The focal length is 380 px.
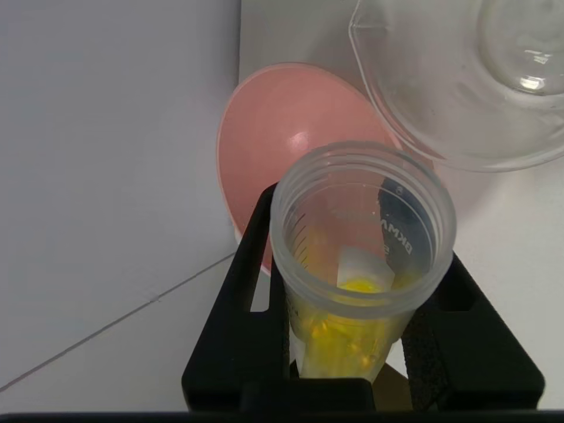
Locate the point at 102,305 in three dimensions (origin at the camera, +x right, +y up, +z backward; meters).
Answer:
(-0.152, -0.080, -0.331)

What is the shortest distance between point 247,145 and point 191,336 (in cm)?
27.9

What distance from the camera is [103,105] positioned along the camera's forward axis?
0.833 feet

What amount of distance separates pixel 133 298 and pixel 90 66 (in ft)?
0.678

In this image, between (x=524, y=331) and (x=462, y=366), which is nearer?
(x=462, y=366)

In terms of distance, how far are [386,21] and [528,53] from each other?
83mm

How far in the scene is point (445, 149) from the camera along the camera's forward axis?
0.747 feet

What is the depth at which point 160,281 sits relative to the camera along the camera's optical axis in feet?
1.218

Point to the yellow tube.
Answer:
(359, 265)

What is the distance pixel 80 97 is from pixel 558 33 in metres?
0.265

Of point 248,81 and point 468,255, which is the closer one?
point 248,81

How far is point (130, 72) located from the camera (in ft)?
0.844

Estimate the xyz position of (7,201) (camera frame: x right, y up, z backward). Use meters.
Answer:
(-0.166, 0.006, -0.239)

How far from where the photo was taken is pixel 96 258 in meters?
0.305

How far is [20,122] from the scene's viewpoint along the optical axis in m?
0.224

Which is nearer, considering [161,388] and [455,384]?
[455,384]

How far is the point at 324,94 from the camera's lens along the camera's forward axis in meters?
0.237

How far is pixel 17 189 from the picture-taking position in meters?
0.239
